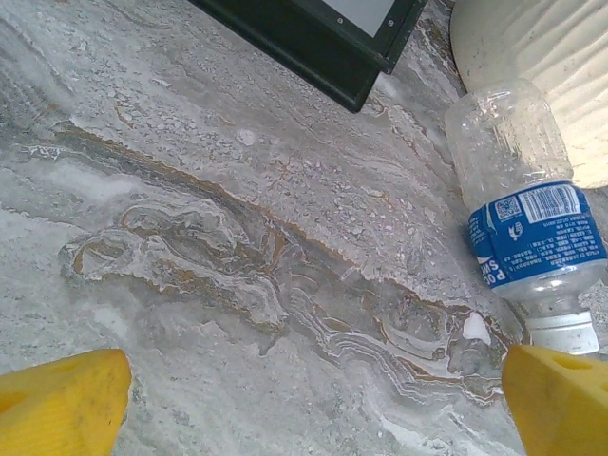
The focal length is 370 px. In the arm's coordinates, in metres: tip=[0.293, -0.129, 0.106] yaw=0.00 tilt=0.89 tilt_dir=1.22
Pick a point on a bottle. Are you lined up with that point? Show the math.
Bottle: at (539, 249)
Going straight down, the gripper lands at: (236, 370)
Error right in the image ≈ 0.144 m
Error up in the image ≈ 0.060 m
Image right, in the arm's axes = (cos(yaw), sin(yaw)) = (cos(0.00), sin(0.00)) = (1.000, 0.000)
Image up, in the arm's axes = (-sin(yaw), cos(yaw)) = (0.000, 1.000)
Move = error right × image right + error up × image up = 0.144 × (1.000, 0.000) + 0.060 × (0.000, 1.000) = (0.144, 0.060) m
Goal = tip + move = (0.293, -0.129) + (0.144, 0.060) = (0.437, -0.069) m
Distance to move = √(0.144² + 0.060²) = 0.156 m
Lined up (within 0.02 m)? 0.156 ≥ 0.02, so no
